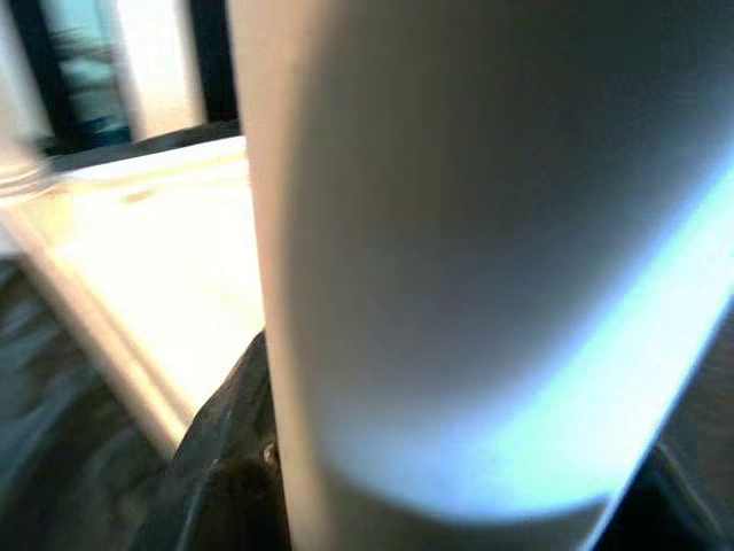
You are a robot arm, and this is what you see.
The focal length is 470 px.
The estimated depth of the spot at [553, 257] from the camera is forty-seven millimetres.
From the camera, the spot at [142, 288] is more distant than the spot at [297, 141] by one hundred ninety-eight millimetres.
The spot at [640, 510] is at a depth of sixty millimetres.
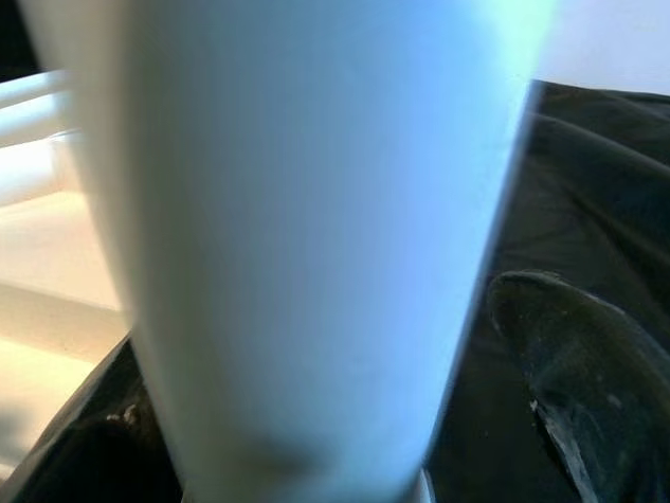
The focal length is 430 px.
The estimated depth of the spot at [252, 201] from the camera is sixty-four millimetres.
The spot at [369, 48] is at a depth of sixty-eight millimetres.
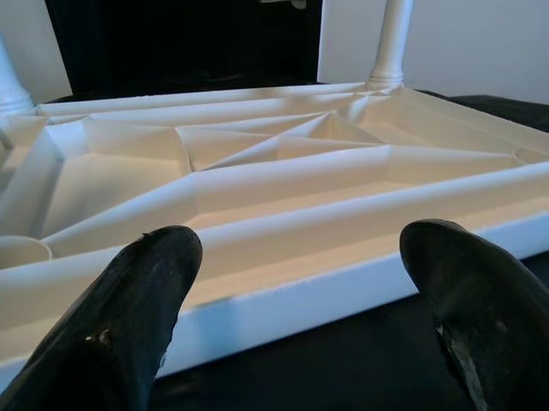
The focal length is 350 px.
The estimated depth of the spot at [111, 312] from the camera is sixty-two millimetres.
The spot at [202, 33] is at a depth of eight hundred eleven millimetres.
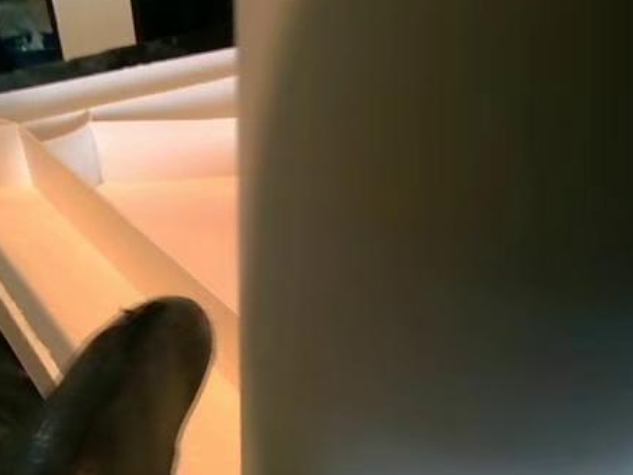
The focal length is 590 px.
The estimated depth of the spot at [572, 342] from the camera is sixty-three millimetres.
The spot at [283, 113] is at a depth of seventy-nine millimetres.
